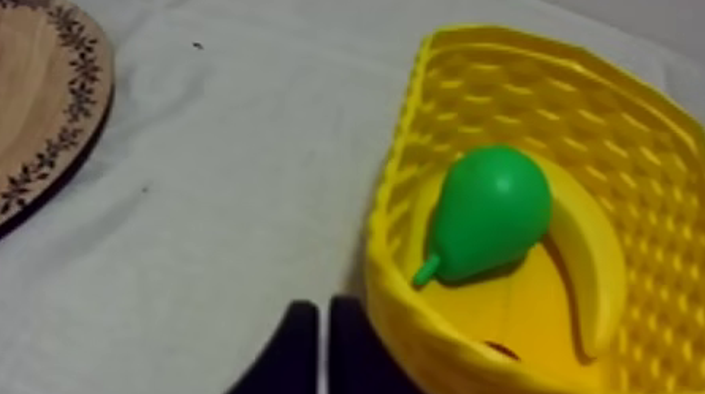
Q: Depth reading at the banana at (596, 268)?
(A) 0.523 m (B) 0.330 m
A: B
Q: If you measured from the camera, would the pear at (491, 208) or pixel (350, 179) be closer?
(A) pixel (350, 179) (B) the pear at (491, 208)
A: B
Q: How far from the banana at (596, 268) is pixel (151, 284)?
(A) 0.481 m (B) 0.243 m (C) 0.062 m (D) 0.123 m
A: B
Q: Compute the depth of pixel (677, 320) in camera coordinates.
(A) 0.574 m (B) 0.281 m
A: B
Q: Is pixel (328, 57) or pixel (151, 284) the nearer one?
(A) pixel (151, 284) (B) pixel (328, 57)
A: A
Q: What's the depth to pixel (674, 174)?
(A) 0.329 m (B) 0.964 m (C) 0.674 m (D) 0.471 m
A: A
